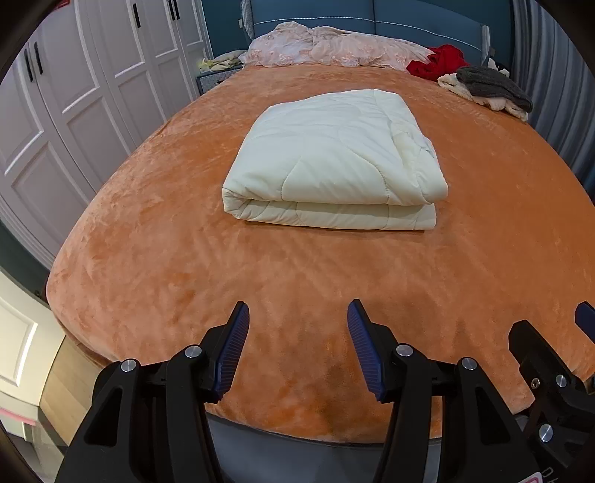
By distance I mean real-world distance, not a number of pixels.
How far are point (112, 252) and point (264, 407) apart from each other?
1.027 ft

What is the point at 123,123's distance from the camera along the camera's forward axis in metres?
0.858

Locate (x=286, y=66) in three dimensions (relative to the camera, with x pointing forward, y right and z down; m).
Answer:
(0.964, -0.066, -1.001)

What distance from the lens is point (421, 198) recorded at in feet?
0.643

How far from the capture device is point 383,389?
6.2 cm

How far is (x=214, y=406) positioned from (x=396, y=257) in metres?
0.248

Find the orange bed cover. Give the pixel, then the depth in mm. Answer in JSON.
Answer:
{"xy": [148, 268], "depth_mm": 254}

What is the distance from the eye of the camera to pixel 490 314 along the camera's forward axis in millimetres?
189

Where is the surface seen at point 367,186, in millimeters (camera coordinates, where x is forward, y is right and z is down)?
(206, 65, -60)

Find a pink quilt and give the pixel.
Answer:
[335,46]

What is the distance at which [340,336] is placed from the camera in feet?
0.662

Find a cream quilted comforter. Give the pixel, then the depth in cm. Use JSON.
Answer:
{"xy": [335, 163], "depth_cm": 20.9}

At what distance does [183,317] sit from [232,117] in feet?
1.715

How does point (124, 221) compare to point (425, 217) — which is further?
point (124, 221)

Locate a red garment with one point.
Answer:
(438, 61)

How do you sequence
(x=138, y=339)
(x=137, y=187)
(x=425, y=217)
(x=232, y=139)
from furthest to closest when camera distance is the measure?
(x=232, y=139), (x=137, y=187), (x=425, y=217), (x=138, y=339)

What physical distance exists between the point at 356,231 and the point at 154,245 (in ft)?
0.892

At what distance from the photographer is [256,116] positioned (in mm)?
509

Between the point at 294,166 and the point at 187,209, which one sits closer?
the point at 294,166

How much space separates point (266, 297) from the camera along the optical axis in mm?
231

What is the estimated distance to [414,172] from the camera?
193 mm
